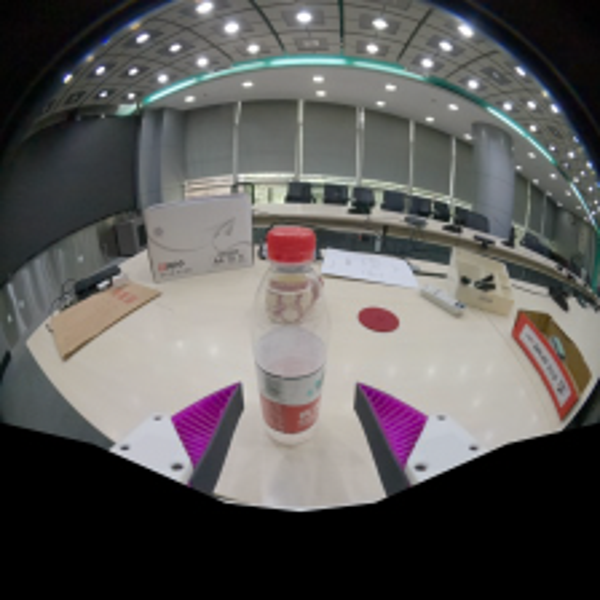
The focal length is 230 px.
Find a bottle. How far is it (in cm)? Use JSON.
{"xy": [290, 322], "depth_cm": 15.7}
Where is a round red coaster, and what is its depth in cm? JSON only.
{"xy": [376, 320], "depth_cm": 46.7}
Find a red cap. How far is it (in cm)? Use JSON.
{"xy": [285, 245], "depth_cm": 14.2}
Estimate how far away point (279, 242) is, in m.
0.142
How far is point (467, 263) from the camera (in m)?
0.575
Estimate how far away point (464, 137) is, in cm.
362.9
